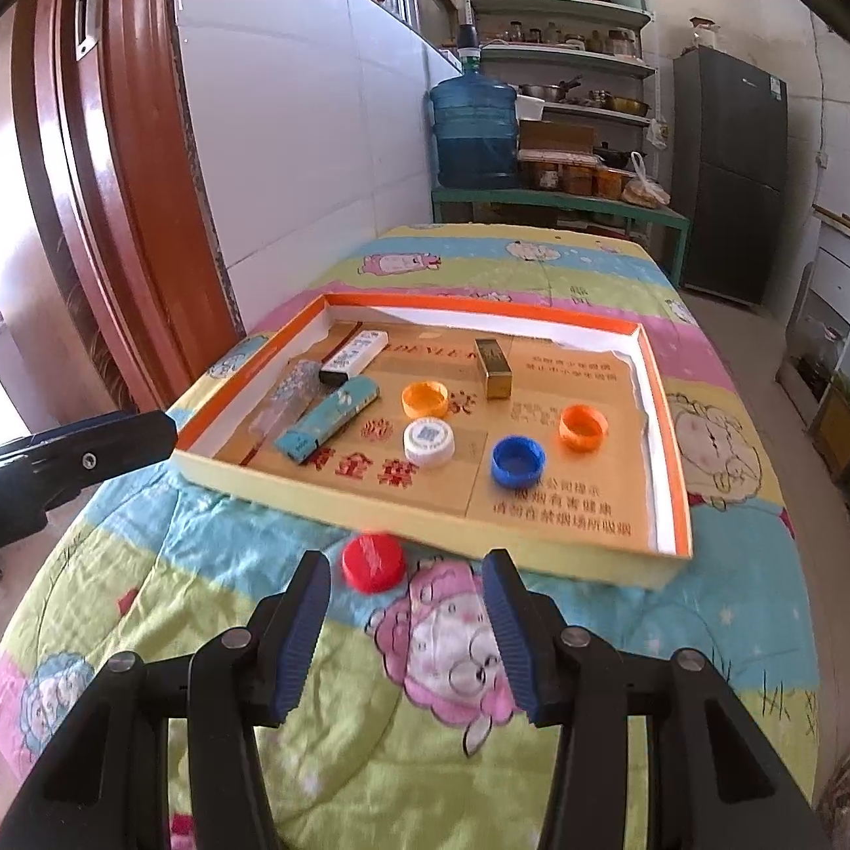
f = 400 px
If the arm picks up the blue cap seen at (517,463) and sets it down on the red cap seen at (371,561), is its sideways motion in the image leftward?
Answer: yes
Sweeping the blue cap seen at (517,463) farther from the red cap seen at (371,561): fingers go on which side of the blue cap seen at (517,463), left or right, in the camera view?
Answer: left
